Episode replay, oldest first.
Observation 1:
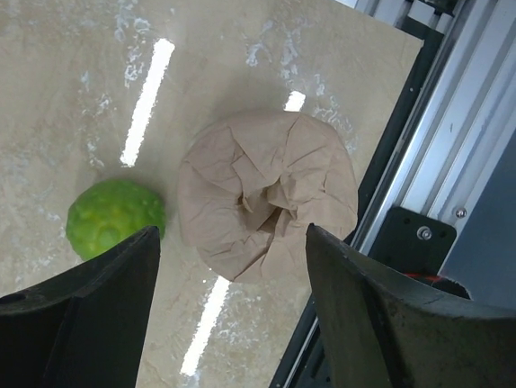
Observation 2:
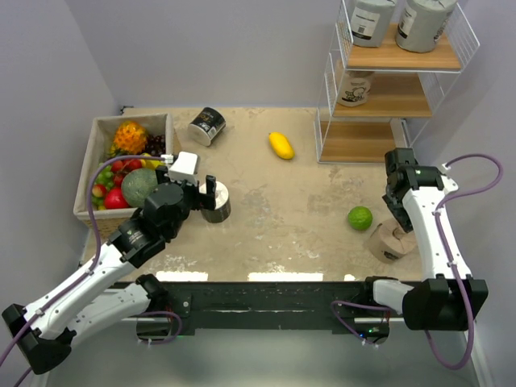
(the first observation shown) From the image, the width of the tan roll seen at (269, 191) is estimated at 11 cm.
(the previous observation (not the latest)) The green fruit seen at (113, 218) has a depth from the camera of 25 cm.
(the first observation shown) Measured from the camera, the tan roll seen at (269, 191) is 21 cm away.
